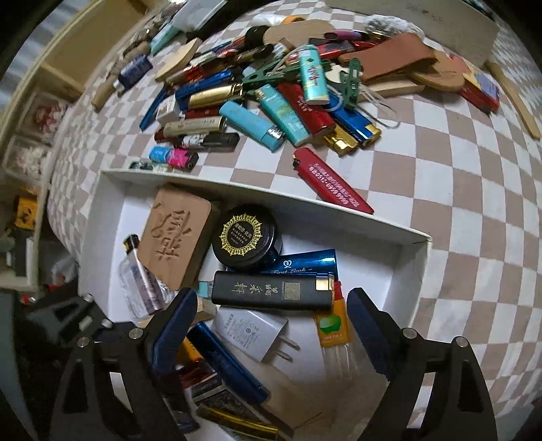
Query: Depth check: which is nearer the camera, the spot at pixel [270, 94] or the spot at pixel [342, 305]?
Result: the spot at pixel [342, 305]
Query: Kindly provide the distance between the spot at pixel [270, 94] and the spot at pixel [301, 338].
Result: 0.218 meters
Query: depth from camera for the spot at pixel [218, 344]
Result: 0.134 meters
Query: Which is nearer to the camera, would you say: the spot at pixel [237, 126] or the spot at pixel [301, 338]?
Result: the spot at pixel [301, 338]
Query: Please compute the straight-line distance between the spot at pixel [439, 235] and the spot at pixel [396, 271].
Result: 0.049 meters
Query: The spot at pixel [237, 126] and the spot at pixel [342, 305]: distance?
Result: 0.183 meters
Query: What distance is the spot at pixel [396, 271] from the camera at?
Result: 0.129 meters
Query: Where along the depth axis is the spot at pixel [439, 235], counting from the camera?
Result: 0.125 meters
